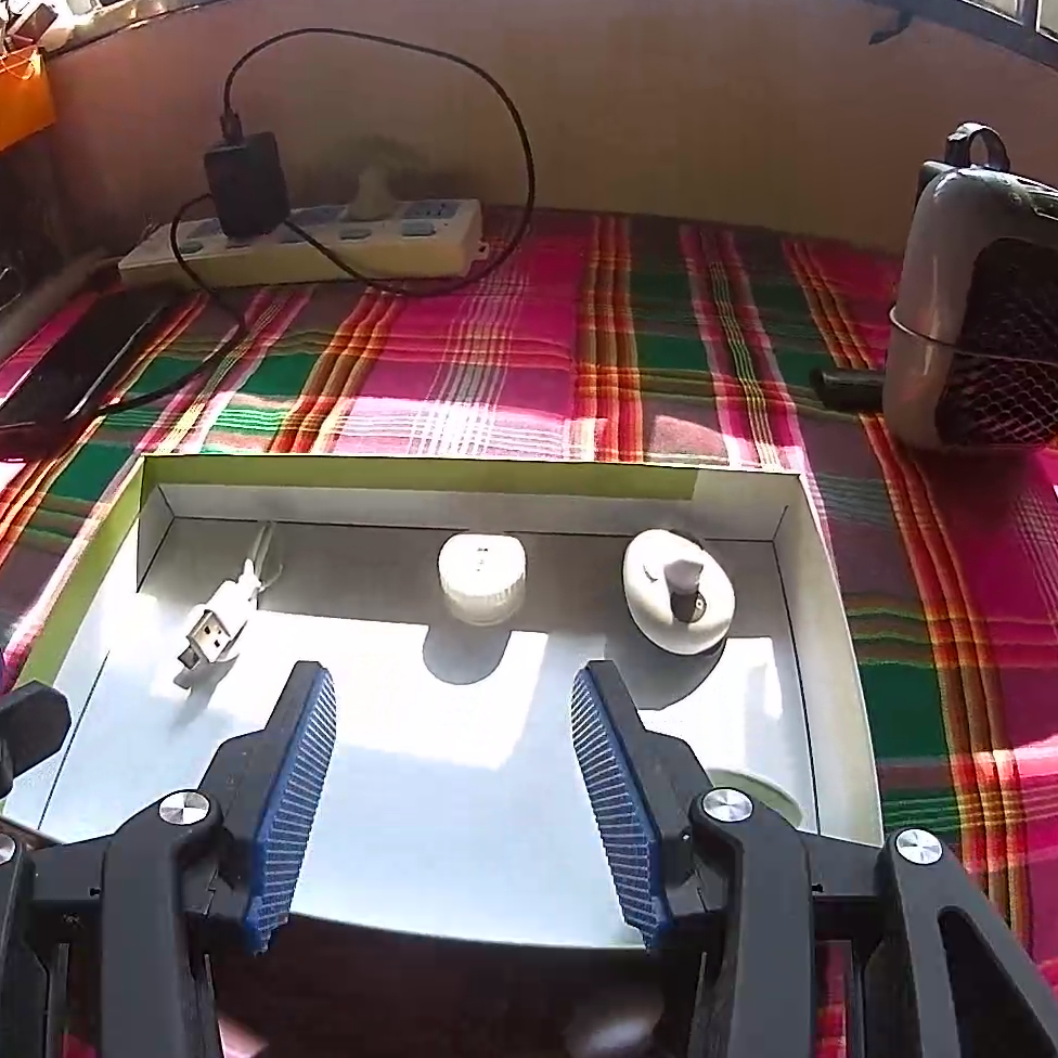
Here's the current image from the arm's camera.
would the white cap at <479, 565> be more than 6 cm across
No.
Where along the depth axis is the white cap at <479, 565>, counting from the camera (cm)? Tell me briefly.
Estimated at 20.7 cm.
